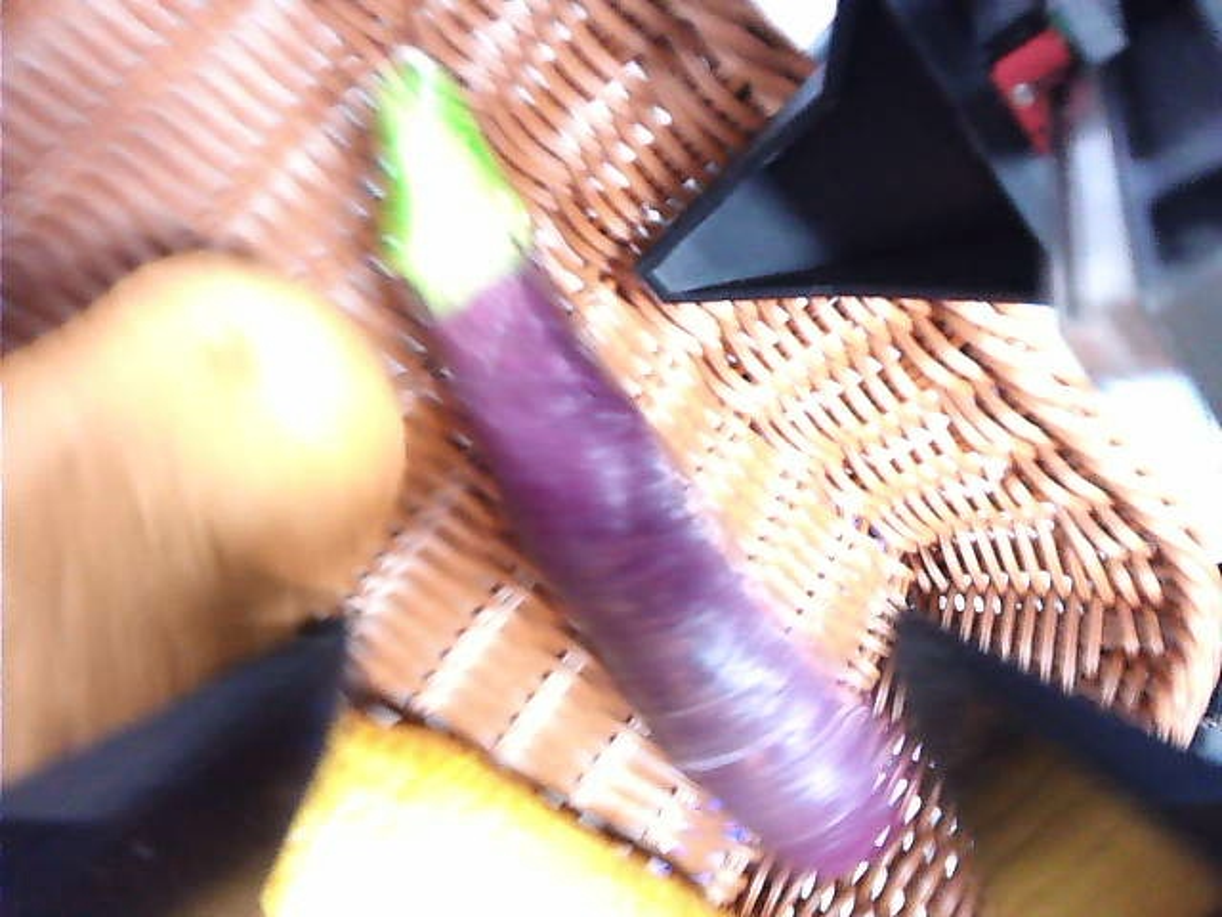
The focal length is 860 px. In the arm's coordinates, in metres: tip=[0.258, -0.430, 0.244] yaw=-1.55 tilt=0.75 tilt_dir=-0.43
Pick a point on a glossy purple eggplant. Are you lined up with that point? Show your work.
Glossy purple eggplant: at (650, 575)
Where the gripper would land, going straight down: (548, 656)
Offset right in the picture ≈ 0.022 m
Offset up in the picture ≈ 0.017 m
Picture right, in the arm's axes = (cos(yaw), sin(yaw)) = (cos(-1.55), sin(-1.55)) = (0.021, -1.000)
Picture up, in the arm's axes = (-sin(yaw), cos(yaw)) = (1.000, 0.021)
Move = offset right · picture right + offset up · picture up = 0.022 · (0.021, -1.000) + 0.017 · (1.000, 0.021) = (0.017, -0.022) m
Goal = tip + move = (0.258, -0.430) + (0.017, -0.022) = (0.275, -0.452) m
Length of the move = √(0.017² + (-0.022)²) = 0.028 m
Lined up (within 0.02 m)? 0.028 ≥ 0.02, so no
